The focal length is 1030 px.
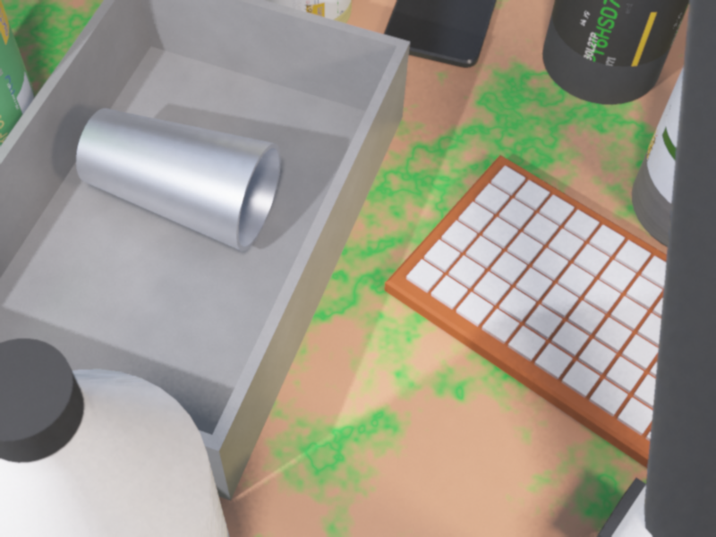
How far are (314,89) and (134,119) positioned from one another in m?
0.143

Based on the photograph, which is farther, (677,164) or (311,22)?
(311,22)

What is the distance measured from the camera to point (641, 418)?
1.943 ft

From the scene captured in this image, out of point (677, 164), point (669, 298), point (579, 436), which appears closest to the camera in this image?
point (677, 164)

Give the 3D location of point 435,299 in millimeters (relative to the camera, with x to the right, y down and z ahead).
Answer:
(48, 19, 634)

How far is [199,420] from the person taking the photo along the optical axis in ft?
1.966

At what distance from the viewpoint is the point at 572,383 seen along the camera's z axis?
603 mm

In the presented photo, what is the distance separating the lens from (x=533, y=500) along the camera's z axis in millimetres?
582

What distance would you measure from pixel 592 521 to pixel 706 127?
41.4 centimetres

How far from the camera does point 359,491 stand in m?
0.582

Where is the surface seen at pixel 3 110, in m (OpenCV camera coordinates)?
(-0.211, -0.094, 0.611)

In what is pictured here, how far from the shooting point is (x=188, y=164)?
61.7 cm

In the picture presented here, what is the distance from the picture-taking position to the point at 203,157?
24.27 inches

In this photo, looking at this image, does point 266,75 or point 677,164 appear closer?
point 677,164

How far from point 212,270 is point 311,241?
0.100 meters

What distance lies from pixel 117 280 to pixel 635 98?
15.19 inches

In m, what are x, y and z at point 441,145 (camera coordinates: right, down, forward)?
(0.058, -0.086, 0.715)

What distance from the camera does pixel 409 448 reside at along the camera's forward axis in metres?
0.597

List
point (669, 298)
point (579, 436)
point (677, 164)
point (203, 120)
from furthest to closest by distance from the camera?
point (203, 120), point (579, 436), point (669, 298), point (677, 164)

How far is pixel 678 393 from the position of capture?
0.275 m

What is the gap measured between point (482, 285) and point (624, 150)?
16.4 cm

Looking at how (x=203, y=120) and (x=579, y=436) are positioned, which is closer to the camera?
(x=579, y=436)

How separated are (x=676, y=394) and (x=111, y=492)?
0.163 meters
